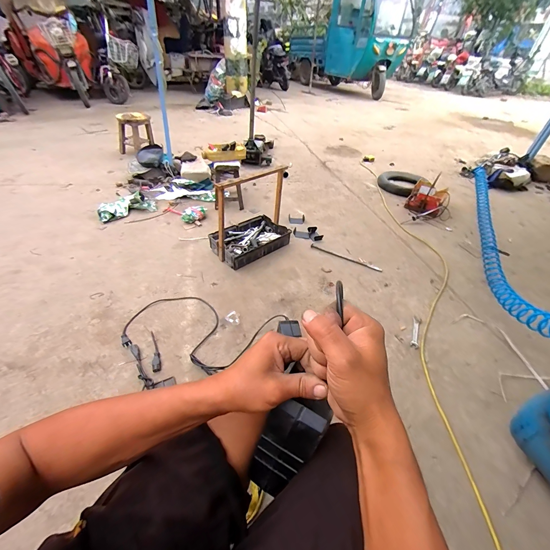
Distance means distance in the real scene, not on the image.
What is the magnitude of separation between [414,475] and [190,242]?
1164 millimetres

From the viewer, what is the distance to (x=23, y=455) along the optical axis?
0.284m

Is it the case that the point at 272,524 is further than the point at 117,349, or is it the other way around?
the point at 117,349

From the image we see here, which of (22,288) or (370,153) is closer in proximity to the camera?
(22,288)

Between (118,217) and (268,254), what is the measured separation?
77.6 cm

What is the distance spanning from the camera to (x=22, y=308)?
0.917 m

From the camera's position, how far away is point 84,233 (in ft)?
3.979

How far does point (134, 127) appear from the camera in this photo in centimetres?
179.5

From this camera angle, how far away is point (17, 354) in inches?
31.39

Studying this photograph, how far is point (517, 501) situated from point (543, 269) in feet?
3.300

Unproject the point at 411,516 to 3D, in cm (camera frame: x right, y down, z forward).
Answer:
(10.4, 18.4, 20.5)

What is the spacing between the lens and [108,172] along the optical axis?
5.383 feet

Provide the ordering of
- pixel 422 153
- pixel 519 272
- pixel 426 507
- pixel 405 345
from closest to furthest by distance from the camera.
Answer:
pixel 426 507 → pixel 405 345 → pixel 519 272 → pixel 422 153

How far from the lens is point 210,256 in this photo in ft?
3.861

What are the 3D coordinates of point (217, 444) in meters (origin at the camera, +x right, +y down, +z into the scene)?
(-0.074, 0.215, 0.341)

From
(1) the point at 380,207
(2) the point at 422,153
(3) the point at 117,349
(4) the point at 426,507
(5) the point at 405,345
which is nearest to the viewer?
(4) the point at 426,507

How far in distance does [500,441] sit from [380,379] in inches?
30.53

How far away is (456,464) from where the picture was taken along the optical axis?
667 millimetres

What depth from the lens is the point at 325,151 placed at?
6.764ft

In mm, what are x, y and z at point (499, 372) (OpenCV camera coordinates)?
(695, 303, 829)

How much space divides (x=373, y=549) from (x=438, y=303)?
99.4 cm

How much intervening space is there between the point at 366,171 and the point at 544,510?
176.3cm

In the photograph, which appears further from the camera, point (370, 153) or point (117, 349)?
point (370, 153)
